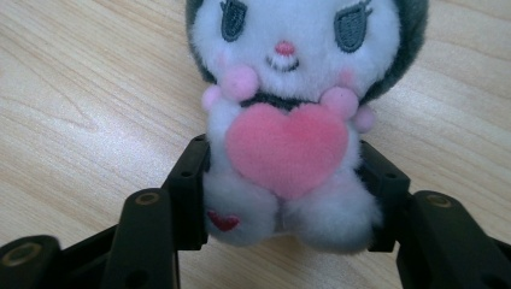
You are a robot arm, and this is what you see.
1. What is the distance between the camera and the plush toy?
Approx. 6.1 centimetres.
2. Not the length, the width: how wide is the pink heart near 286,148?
Approx. 2.7 centimetres.
